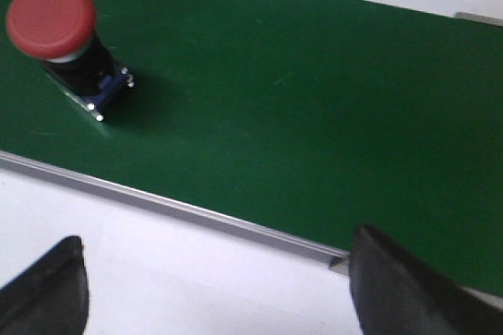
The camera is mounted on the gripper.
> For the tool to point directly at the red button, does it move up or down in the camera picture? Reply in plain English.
Up, in the camera frame.
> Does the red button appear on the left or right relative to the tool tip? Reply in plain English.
That's left.
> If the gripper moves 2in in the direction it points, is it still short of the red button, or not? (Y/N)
Y
